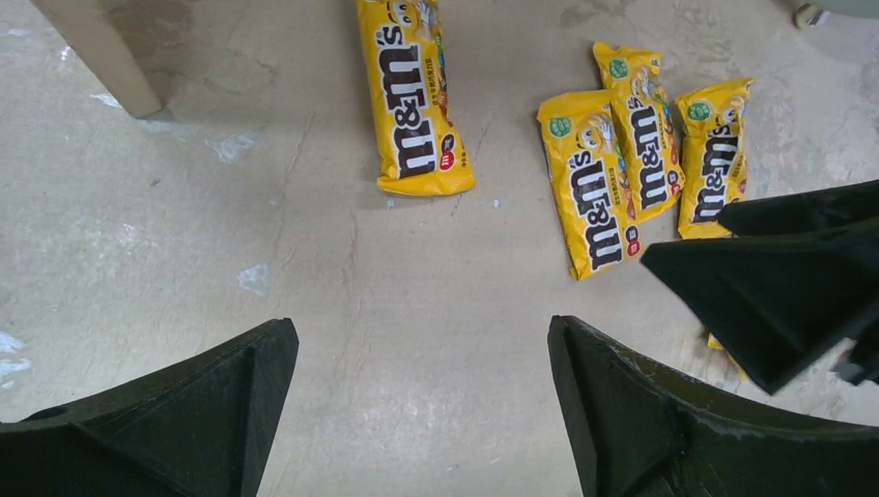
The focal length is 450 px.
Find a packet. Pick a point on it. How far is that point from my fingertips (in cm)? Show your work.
Where the fingertips would meet: pixel (422, 328), depth ~ 14.8 cm
Packet: pixel (575, 116), depth ~ 29.2 cm
Forward = object depth - fingertip depth = 29.2 - 14.8 = 14.4 cm
Right of the fingertips ~ 9.3 cm
Down from the fingertips ~ -11.5 cm
Distance = sqrt(forward**2 + right**2 + down**2) = sqrt(14.4**2 + 9.3**2 + (-11.5)**2) = 20.6 cm
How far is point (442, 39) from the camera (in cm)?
27.5
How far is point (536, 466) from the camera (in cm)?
30.1
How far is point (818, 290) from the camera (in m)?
0.164
